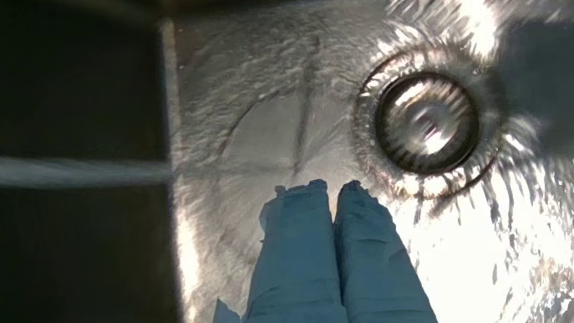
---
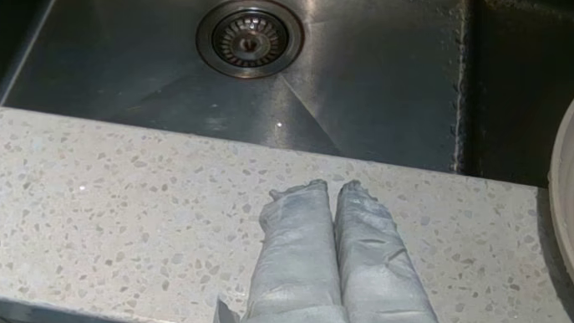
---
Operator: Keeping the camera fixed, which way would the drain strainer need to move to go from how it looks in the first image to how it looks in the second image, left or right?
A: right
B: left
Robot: B
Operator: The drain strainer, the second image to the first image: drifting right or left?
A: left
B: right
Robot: B
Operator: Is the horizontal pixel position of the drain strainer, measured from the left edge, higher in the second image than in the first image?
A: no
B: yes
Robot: A
